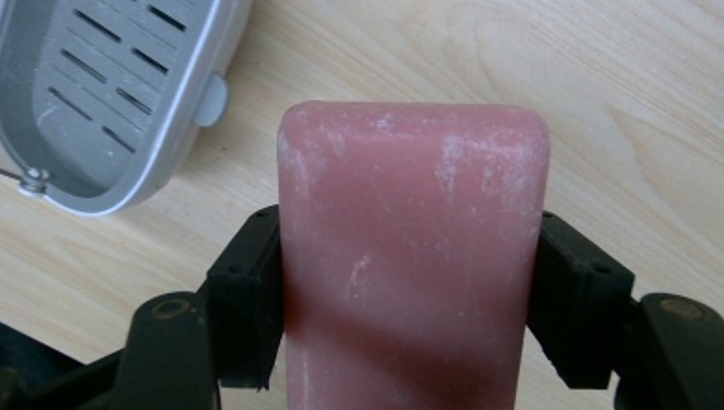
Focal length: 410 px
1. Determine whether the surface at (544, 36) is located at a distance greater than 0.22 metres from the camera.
no
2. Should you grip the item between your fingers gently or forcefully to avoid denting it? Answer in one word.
Gently
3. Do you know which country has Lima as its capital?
Lima is the capital of Peru.
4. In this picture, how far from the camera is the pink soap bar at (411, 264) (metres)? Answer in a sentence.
Measured from the camera, the pink soap bar at (411, 264) is 0.073 metres away.
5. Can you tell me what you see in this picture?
A worn pink block that looks like a bar of soap is between my black gripper fingers, above a light wooden surface with a grey slotted dish at the upper left.
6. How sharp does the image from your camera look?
The image is a little soft, but the main objects are clear.
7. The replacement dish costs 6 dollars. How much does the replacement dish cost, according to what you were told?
6 dollars
